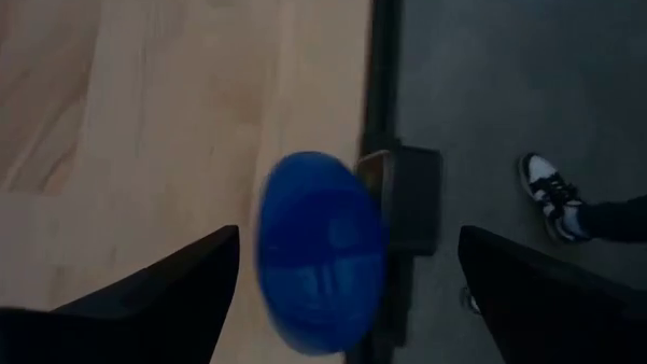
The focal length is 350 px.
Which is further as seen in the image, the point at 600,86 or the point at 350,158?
the point at 600,86

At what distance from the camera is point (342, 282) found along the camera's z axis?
0.352 feet

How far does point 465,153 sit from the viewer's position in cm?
109.2

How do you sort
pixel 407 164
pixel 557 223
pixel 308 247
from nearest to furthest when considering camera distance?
pixel 308 247
pixel 407 164
pixel 557 223

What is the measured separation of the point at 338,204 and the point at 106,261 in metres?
0.136

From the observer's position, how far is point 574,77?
1.177 metres

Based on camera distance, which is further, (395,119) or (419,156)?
(395,119)

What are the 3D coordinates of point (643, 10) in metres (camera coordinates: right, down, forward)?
(1.155, -0.620, 1.252)

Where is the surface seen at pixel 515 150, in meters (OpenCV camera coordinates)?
(0.617, -0.102, 1.116)

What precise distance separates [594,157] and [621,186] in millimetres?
134

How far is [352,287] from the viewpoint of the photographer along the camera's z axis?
108 millimetres

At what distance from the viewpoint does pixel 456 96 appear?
3.635 ft

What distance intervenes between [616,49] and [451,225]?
889 millimetres

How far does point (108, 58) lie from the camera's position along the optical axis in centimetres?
18.7

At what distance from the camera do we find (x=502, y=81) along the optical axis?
1.137 m

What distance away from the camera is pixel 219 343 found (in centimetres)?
17.9

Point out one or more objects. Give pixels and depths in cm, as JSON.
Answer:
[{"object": "blue oval bottle", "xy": [322, 250], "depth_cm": 10.7}]

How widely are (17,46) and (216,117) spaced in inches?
4.27
